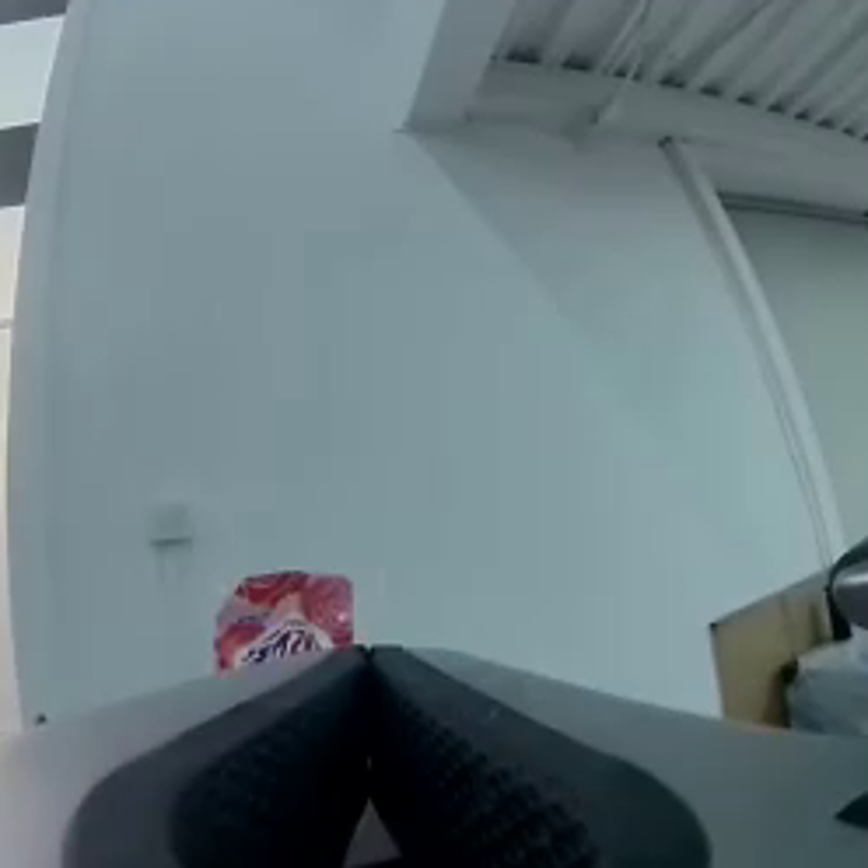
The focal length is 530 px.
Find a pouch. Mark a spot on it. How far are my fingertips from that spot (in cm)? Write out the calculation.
Where the fingertips would meet: pixel (396, 642), depth ≈ 11.0 cm
Pouch: pixel (281, 628), depth ≈ 74.3 cm
Ahead = object depth − fingertip depth = 74.3 − 11.0 = 63.3 cm
Right of the fingertips ≈ -12.4 cm
Down from the fingertips ≈ 28.6 cm
Total distance = √(ahead² + right² + down²) = √(63.3² + (-12.4)² + 28.6²) = 70.6 cm
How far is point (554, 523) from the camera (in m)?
1.35
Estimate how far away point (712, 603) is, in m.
1.35
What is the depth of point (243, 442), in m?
1.28
